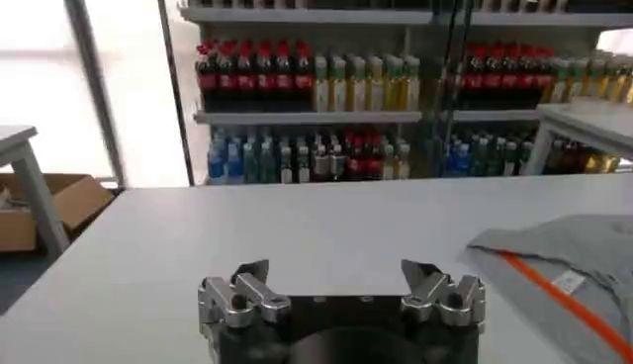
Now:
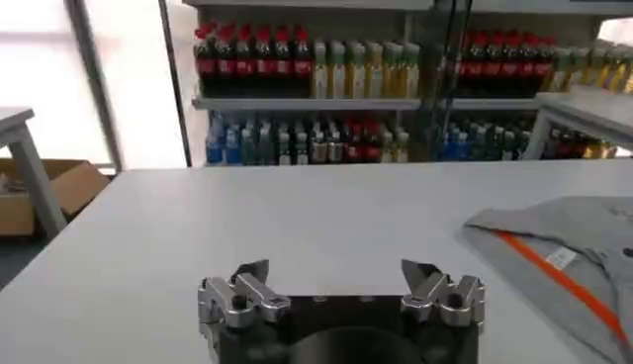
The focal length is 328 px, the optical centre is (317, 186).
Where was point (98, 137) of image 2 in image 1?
[100, 151]
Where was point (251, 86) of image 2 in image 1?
[252, 100]
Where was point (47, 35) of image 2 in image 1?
[51, 52]
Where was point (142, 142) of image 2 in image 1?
[145, 156]
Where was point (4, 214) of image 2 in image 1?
[6, 229]
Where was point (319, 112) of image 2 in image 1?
[321, 125]
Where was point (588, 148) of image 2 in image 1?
[591, 159]
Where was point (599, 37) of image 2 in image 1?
[598, 47]
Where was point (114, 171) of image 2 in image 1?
[116, 185]
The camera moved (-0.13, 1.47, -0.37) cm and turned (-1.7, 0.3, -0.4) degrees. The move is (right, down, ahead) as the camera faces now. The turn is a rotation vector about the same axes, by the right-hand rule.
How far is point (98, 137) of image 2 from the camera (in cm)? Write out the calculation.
Match in image 1: (100, 151)
Lens distortion: small
Without the rotation = (100, 151) rotated by (1.7, -0.3, 0.4) degrees = (97, 139)
Disparity in y = 139 - 137 = 2 px, too small to triangulate
Depth by eye ≈ 190.7 cm
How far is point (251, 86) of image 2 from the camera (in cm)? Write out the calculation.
Match in image 1: (252, 100)
Lens distortion: small
Without the rotation = (252, 100) rotated by (1.7, -0.3, 0.4) degrees = (250, 89)
Disparity in y = 89 - 86 = 3 px, too small to triangulate
Depth by eye ≈ 124.4 cm
